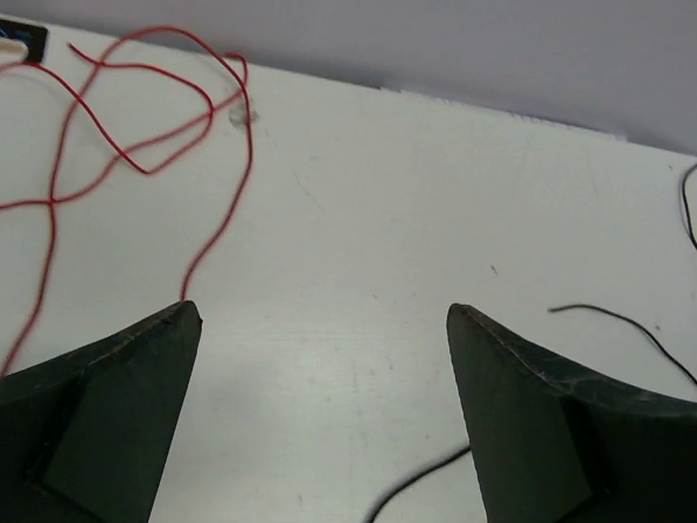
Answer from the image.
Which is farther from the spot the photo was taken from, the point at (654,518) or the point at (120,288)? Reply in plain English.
The point at (120,288) lies farther out.

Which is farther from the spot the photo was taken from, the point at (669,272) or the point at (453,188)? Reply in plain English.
The point at (669,272) lies farther out.

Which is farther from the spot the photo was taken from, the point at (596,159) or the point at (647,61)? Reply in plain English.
The point at (596,159) lies farther out.

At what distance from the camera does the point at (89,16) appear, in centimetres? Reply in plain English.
35.2cm or so.

